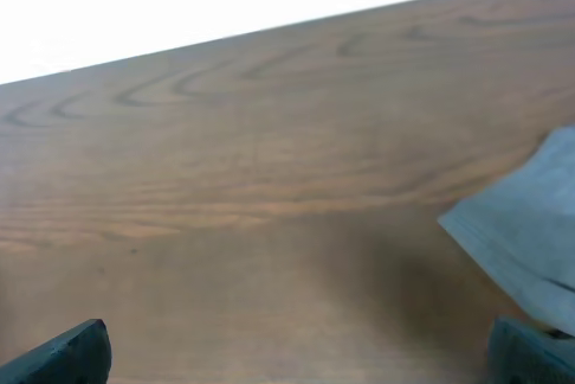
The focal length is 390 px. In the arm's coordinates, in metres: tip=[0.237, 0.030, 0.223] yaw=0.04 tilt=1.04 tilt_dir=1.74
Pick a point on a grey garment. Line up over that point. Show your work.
Grey garment: at (564, 231)
Spot straight below the gripper: below the picture
Gap right in the picture ≈ 0.176 m
Gap up in the picture ≈ 0.135 m
Picture right, in the arm's axes = (cos(yaw), sin(yaw)) = (cos(0.04), sin(0.04)) = (0.999, 0.040)
Picture up, in the arm's axes = (-sin(yaw), cos(yaw)) = (-0.040, 0.999)
Move = gap right × picture right + gap up × picture up = 0.176 × (0.999, 0.040) + 0.135 × (-0.040, 0.999) = (0.170, 0.142) m
Target = tip + move = (0.237, 0.030) + (0.170, 0.142) = (0.407, 0.172) m
Length of the move = √(0.170² + 0.142²) = 0.222 m
Lined up before moving (within 0.02 m)? 0.222 ≥ 0.02, so no
